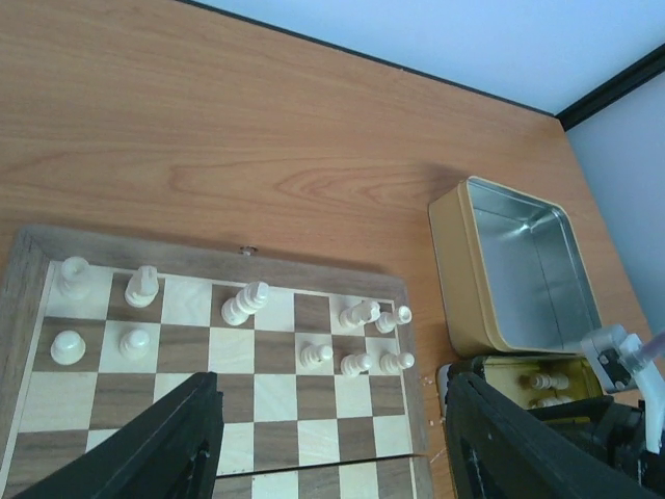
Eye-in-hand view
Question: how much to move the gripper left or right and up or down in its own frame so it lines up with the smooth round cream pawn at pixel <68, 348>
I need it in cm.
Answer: left 13 cm, down 6 cm

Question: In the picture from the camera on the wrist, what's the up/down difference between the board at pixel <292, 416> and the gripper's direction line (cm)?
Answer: down 14 cm

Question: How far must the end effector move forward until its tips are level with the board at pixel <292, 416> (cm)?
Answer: ~13 cm

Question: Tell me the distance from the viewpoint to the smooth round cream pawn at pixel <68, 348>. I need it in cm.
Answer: ~20 cm

